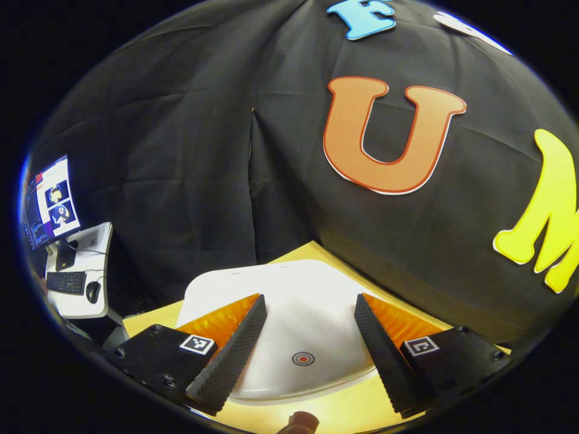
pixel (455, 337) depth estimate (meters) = 0.046
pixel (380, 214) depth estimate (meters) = 0.351
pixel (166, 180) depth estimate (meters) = 0.541
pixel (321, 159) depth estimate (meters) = 0.418
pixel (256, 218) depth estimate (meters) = 0.702
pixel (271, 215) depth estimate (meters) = 0.661
